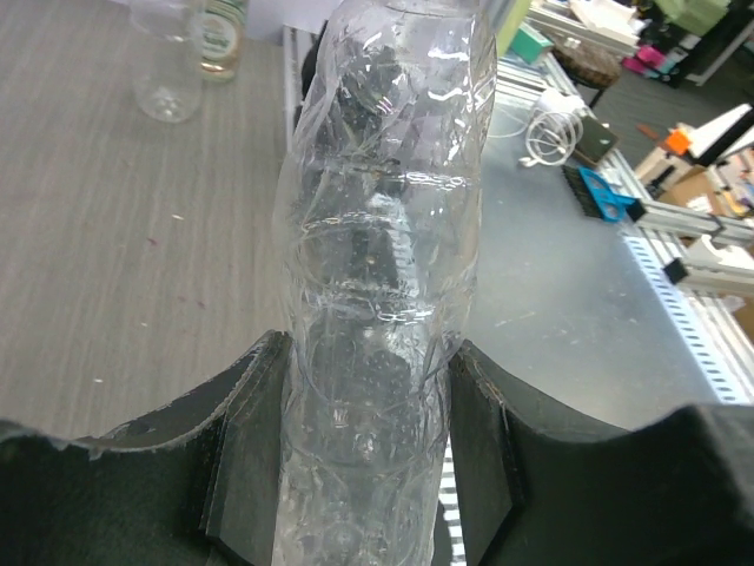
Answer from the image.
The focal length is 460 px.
Question: Do you know how far the fingertips are from the bottle near (375, 221) in cm? Number only.
Answer: 6.2

